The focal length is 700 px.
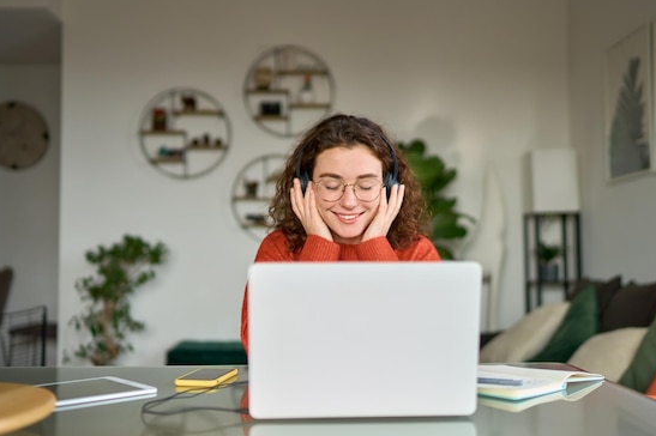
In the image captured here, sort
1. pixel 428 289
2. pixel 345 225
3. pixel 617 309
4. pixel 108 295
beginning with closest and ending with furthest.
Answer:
pixel 428 289 < pixel 345 225 < pixel 617 309 < pixel 108 295

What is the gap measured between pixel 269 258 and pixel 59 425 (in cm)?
100

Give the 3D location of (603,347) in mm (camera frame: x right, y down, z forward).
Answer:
(1032, 487, 2637)

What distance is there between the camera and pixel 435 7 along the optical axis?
465 centimetres

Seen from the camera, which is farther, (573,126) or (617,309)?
(573,126)

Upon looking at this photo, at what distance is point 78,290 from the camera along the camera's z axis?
4.43m

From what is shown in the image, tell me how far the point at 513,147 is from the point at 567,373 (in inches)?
139

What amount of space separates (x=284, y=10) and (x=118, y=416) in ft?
13.2

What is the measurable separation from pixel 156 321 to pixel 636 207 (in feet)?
9.65

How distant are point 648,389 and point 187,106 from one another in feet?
10.8

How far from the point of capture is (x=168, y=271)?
15.0 feet

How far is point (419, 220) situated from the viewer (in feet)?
6.70

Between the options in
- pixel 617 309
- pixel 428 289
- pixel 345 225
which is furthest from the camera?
pixel 617 309

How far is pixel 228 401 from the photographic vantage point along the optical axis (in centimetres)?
106

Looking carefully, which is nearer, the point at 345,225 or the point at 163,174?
the point at 345,225

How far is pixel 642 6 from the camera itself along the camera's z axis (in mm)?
3562

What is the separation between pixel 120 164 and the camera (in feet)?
15.1

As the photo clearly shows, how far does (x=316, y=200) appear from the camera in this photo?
1.72m

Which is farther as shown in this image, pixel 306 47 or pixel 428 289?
pixel 306 47

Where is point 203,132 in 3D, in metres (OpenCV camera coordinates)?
(-0.82, -0.56, 4.60)

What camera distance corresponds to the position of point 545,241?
4.56 meters

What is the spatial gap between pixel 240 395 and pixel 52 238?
5.62 m

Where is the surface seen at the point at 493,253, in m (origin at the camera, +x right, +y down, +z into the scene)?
(1.04, 0.22, 4.43)
